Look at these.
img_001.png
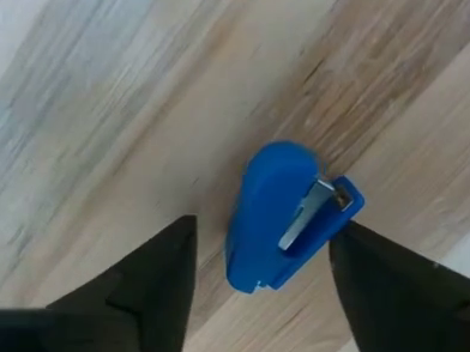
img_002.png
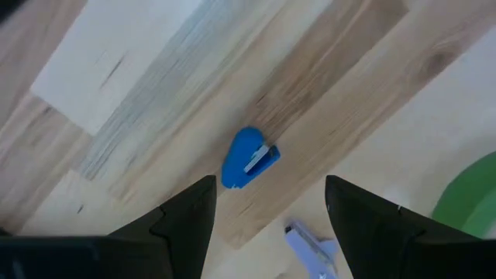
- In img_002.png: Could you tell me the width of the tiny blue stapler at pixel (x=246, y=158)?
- The estimated width of the tiny blue stapler at pixel (x=246, y=158) is 25 millimetres.
